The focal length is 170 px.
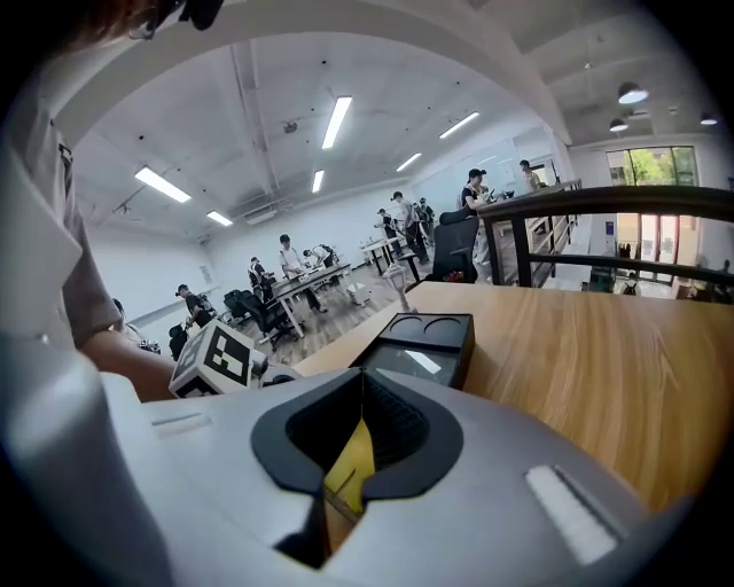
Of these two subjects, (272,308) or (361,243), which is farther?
(361,243)

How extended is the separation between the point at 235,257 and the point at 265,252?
1059 millimetres

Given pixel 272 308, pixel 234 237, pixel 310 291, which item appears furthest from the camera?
pixel 234 237

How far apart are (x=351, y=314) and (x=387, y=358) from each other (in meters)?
2.49

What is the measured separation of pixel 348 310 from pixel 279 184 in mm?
4475

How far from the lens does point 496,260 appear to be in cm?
73.9

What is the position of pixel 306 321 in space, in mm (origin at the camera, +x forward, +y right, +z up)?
(3221, -1157, -663)

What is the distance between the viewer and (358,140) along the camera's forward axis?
153.09 inches

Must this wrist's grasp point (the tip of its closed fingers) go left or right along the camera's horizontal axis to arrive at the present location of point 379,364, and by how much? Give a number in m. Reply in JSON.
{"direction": "right", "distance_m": 0.034}

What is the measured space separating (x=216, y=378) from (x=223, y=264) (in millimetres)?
6722

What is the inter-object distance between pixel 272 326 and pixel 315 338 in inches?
35.52

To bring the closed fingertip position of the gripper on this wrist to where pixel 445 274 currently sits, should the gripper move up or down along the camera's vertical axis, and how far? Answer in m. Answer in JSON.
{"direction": "up", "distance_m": 0.184}

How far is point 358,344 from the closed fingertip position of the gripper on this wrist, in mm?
475

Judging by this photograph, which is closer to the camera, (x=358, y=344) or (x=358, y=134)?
(x=358, y=344)

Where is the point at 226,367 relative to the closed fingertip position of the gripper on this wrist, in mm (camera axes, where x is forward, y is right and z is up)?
(28, -131, -26)

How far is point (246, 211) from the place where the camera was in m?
4.50

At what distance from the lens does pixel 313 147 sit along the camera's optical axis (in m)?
3.52

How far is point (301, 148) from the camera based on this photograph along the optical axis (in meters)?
3.35

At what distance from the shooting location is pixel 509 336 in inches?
13.05

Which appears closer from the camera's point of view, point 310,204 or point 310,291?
point 310,291

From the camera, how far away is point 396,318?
466 mm

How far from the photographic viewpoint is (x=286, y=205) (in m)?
5.01

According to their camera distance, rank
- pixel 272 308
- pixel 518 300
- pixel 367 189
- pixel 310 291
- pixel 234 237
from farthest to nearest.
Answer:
pixel 367 189, pixel 234 237, pixel 310 291, pixel 272 308, pixel 518 300

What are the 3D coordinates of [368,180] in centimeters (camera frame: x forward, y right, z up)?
(568.9, 7.9, 386.7)

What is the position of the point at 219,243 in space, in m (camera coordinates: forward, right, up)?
(4.693, -4.919, 1.467)

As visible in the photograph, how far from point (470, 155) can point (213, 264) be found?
890.2 centimetres

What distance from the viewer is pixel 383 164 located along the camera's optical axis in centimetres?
579.3
